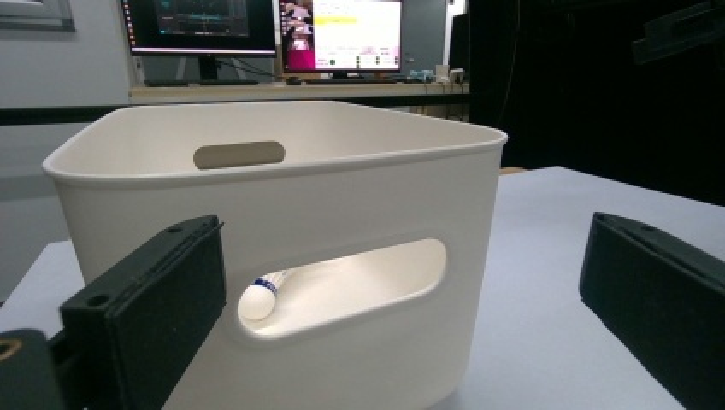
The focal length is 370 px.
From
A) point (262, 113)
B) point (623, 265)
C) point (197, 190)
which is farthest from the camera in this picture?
point (262, 113)

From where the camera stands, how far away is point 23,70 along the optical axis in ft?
3.530

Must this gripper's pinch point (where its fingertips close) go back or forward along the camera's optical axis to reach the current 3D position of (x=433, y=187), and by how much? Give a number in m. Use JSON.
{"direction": "forward", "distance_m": 0.031}

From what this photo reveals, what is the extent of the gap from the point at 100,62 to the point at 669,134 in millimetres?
1727

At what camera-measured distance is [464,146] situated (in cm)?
14.6

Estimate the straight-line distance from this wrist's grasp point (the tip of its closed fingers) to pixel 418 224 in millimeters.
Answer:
35

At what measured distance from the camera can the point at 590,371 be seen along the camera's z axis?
0.229m

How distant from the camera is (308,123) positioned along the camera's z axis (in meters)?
0.367

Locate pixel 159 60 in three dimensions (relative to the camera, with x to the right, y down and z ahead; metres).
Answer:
(-1.081, -0.770, 1.960)

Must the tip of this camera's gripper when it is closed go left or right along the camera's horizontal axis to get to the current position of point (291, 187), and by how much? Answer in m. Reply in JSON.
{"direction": "left", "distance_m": 0.032}

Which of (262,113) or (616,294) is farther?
(262,113)

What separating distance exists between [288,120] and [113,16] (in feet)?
3.844

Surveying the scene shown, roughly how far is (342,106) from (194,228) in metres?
0.270

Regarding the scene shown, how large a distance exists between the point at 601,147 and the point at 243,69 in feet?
5.617

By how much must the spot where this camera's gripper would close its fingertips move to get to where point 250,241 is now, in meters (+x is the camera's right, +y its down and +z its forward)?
(-0.045, 0.004, 0.003)

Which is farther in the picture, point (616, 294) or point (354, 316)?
point (354, 316)

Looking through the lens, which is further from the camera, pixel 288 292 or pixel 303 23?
pixel 303 23

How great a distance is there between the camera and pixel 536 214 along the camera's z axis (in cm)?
48.5

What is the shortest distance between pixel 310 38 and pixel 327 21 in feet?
0.375

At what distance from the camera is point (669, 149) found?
3.456ft

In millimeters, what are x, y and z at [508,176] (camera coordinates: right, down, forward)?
(260, -51, 661)

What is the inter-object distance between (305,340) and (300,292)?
16.9 centimetres

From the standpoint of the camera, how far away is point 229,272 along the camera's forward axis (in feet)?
0.383

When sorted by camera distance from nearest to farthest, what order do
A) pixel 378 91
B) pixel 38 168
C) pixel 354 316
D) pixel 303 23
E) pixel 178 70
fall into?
1. pixel 354 316
2. pixel 38 168
3. pixel 378 91
4. pixel 303 23
5. pixel 178 70

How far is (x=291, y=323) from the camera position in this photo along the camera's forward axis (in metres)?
0.266

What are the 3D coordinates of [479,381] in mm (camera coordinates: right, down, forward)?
(70, 107, 223)

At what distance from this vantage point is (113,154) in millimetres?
224
